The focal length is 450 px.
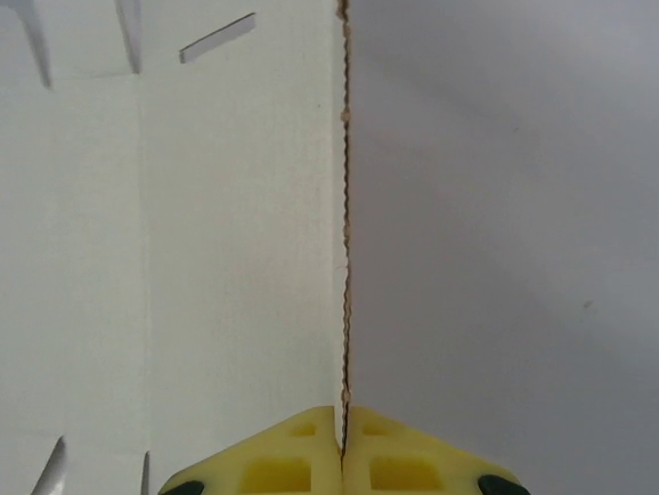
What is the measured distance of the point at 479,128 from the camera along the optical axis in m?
0.23

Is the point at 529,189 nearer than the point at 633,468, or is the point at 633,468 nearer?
the point at 633,468

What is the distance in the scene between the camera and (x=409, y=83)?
0.24 meters

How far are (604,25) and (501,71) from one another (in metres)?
0.07

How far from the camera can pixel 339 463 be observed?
0.223ft

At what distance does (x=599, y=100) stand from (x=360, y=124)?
12.3cm

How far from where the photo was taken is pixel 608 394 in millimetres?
183

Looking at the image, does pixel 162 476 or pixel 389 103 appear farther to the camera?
pixel 389 103

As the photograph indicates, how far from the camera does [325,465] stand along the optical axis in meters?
0.07

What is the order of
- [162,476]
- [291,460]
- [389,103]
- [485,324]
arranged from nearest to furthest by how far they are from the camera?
[291,460], [162,476], [485,324], [389,103]

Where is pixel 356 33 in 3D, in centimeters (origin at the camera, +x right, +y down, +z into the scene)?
(1.5, -11.9, 24.8)

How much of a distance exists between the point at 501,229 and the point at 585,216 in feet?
0.13

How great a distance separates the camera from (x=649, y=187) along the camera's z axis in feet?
0.69

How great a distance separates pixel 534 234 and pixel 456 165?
0.161 ft

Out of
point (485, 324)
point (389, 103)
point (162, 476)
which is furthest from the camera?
point (389, 103)

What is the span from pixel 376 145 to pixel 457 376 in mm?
118

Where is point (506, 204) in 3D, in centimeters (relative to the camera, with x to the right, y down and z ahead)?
(8.5, -2.0, 21.2)

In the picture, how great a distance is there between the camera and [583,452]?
0.578 feet

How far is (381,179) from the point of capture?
0.722 ft

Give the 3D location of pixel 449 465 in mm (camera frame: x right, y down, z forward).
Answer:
(18, 33, 66)

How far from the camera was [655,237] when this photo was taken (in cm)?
20.3

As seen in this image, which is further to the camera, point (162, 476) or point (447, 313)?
point (447, 313)
